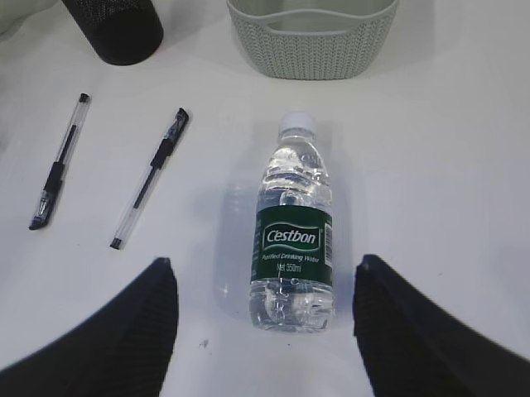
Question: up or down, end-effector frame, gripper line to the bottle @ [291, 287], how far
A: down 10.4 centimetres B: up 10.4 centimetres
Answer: A: down 10.4 centimetres

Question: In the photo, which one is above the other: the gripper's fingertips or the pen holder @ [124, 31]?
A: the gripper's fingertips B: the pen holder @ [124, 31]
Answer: B: the pen holder @ [124, 31]

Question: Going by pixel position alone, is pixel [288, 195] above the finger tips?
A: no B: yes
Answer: B: yes

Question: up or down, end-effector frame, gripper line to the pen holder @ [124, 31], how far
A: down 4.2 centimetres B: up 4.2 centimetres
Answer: B: up 4.2 centimetres

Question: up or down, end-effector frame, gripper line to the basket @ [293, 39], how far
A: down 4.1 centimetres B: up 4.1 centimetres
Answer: B: up 4.1 centimetres

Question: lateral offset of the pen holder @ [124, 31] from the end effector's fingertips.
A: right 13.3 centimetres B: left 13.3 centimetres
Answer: B: left 13.3 centimetres

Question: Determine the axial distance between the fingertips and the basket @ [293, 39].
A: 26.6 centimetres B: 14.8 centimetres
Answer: A: 26.6 centimetres

